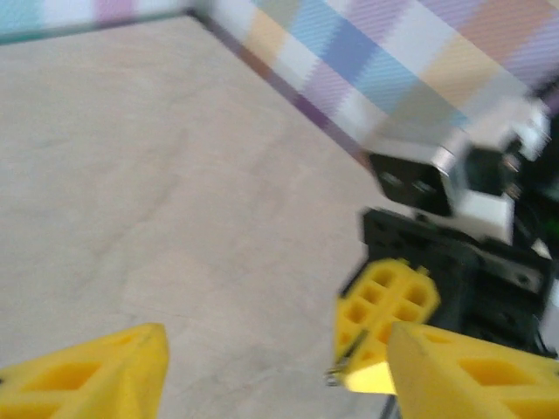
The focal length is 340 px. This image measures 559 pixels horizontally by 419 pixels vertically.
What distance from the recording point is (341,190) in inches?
23.64

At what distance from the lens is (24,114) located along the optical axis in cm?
43.6

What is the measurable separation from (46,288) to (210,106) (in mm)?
377

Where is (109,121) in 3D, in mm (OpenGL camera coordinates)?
(-235, 127, -485)

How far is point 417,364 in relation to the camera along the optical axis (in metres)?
0.077

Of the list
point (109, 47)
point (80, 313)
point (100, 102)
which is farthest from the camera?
point (109, 47)

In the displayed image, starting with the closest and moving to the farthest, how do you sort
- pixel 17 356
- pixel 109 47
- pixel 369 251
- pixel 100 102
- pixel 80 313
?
pixel 369 251, pixel 17 356, pixel 80 313, pixel 100 102, pixel 109 47

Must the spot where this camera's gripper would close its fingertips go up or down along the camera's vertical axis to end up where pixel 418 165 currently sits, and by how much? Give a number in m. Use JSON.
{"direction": "up", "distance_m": 0.055}

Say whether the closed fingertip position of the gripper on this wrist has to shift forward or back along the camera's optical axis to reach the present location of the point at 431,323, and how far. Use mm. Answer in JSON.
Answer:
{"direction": "forward", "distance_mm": 63}

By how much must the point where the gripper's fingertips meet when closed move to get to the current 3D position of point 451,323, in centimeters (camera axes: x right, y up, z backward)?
(8.0, -1.6, -6.3)

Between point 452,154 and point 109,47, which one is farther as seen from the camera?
point 109,47

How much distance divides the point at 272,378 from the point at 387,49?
22.20 inches

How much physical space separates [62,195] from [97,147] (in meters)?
0.087

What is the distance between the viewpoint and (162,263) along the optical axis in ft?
1.313

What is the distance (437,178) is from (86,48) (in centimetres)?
60.0

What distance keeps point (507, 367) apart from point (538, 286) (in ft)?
0.400

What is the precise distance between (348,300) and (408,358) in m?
0.099

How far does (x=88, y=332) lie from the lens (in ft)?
1.088

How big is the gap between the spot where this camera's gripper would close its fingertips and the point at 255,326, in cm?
32.7

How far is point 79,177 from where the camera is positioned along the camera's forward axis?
418 millimetres

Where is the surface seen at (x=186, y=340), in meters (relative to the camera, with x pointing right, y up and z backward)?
(-0.094, -0.138, -0.364)

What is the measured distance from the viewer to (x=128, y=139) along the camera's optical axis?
480 mm

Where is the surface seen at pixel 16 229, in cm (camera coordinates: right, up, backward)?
(-27.2, -2.0, -35.7)

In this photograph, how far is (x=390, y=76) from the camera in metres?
0.626

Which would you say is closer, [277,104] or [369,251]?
[369,251]

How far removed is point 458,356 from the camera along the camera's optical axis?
7.0 cm
